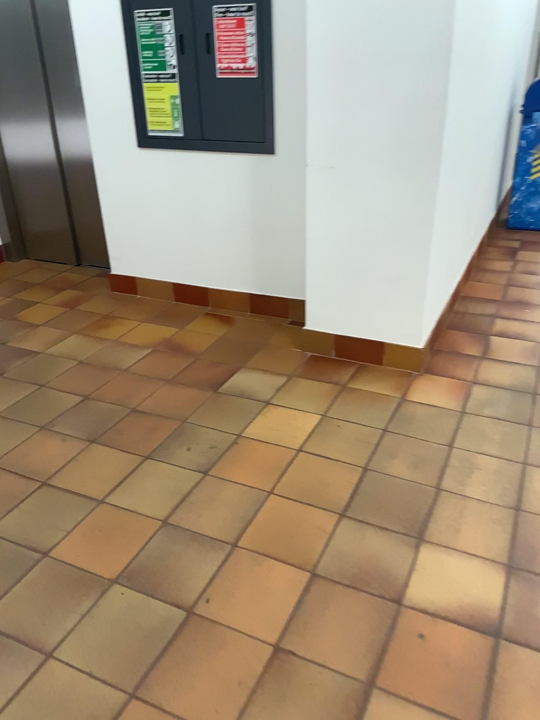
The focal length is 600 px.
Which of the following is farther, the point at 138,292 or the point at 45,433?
the point at 138,292

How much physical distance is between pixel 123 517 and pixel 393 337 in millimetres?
1406

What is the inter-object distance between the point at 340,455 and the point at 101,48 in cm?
240

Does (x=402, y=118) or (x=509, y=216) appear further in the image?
(x=509, y=216)

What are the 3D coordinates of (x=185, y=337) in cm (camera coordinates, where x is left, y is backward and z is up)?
(43, -306, 8)

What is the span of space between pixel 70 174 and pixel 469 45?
103 inches

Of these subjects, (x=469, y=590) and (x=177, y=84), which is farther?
(x=177, y=84)

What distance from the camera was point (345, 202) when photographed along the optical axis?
250 centimetres

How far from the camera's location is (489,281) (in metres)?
3.66

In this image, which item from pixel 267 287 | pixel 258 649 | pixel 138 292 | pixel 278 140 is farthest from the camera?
pixel 138 292

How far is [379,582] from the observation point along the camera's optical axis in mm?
1650

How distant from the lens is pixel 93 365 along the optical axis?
2.82 m

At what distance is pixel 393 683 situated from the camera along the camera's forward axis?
1.39 meters

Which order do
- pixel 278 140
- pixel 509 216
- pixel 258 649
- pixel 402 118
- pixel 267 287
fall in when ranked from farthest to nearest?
pixel 509 216, pixel 267 287, pixel 278 140, pixel 402 118, pixel 258 649

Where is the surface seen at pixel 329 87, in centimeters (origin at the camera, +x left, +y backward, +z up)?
(-23, -231, 102)

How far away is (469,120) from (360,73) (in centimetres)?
58

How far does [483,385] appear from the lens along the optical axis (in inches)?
101

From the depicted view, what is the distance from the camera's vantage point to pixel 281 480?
203 cm

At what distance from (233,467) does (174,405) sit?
50 centimetres

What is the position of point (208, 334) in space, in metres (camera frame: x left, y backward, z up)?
(0.31, -3.09, 0.09)

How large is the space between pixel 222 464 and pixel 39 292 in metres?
2.19

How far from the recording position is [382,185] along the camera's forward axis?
7.87ft

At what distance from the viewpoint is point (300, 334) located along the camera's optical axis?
301 centimetres
